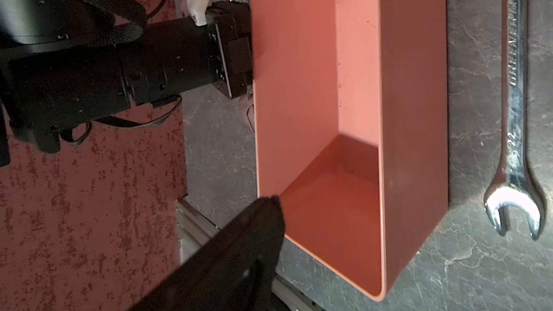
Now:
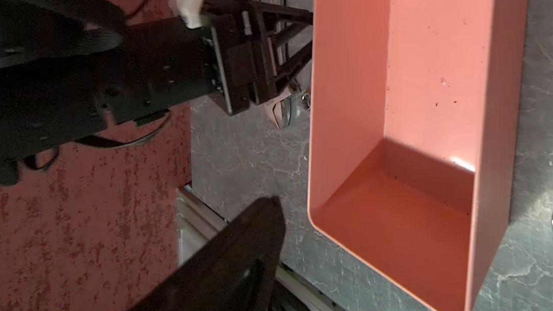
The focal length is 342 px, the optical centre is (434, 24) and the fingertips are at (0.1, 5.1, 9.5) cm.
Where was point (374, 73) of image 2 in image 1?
[323, 71]
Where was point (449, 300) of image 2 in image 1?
[375, 279]
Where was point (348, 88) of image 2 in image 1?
[295, 86]
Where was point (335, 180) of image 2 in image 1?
[288, 176]
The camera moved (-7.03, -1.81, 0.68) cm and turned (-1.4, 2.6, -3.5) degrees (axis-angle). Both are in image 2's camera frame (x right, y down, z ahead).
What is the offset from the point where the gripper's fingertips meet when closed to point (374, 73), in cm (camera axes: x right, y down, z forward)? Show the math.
Match in image 1: (323, 71)
Lens distortion: small
Corrected for the turn = (323, 71) rotated by (1.4, -2.6, 3.5) degrees = (303, 56)
Parallax in x = 303 - 374 = -71 px
Pixels from centre = 303 - 434 = -131 px
Depth = (focal length · move right - pixels from centre · move ahead) / parallax = (342 · (-7.03) - (-131) · 0.68) / (-71) = (-2404.26 - (-89.08)) / (-71) = -2315.18 / (-71) = 32.6 cm
Right of the camera ≈ -5.7 cm
Down from the camera ≈ 4.4 cm
From the fingertips = (right, down, depth) - fingertips = (-5.7, 4.4, 32.6) - (0.1, 5.1, 9.5) = (-5.8, -0.7, 23.1) cm
Between the fingers? no
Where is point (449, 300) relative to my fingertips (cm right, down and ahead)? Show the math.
Match in image 1: (375, 279)
Lens distortion: small
Corrected for the turn = (375, 279) rotated by (1.4, -2.6, 3.5) degrees = (345, 264)
Parallax in x = 345 - 449 = -104 px
Pixels from centre = 345 - 434 = -89 px
Depth = (focal length · move right - pixels from centre · move ahead) / parallax = (342 · (-7.03) - (-89) · 0.68) / (-104) = (-2404.26 - (-60.52)) / (-104) = -2343.74 / (-104) = 22.5 cm
Right of the camera ≈ 1.0 cm
Down from the camera ≈ 17.0 cm
From the fingertips = (right, down, depth) - fingertips = (1.0, 17.0, 22.5) - (0.1, 5.1, 9.5) = (0.9, 11.9, 13.0) cm
Between the fingers? no
